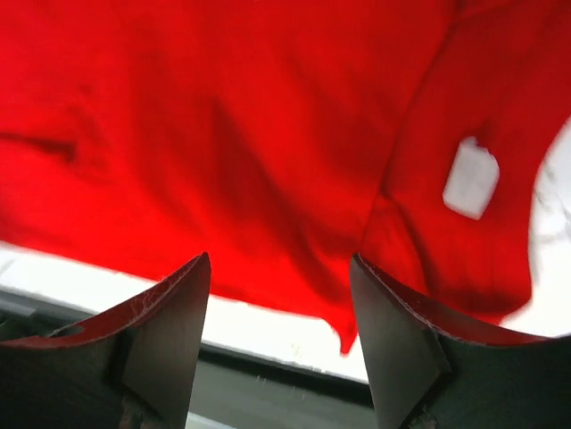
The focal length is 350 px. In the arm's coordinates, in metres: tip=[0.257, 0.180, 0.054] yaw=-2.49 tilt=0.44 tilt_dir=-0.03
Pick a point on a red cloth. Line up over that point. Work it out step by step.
Red cloth: pixel (274, 136)
Spot straight below the gripper: (311, 206)
Error right in the picture: about -0.020 m
Error up in the picture: about 0.037 m
Picture right, in the arm's axes = (cos(yaw), sin(yaw)) = (cos(-2.49), sin(-2.49)) = (-0.795, -0.606)
Picture up, in the arm's axes = (-sin(yaw), cos(yaw)) = (0.606, -0.795)
Move = error right * picture right + error up * picture up = -0.020 * (-0.795, -0.606) + 0.037 * (0.606, -0.795) = (0.038, -0.017) m
Goal = tip + move = (0.257, 0.180) + (0.038, -0.017) = (0.295, 0.163) m
Length of the move = sqrt(0.038^2 + (-0.017)^2) = 0.042 m
Already lined up (within 0.02 m)? 0.042 >= 0.02, so no
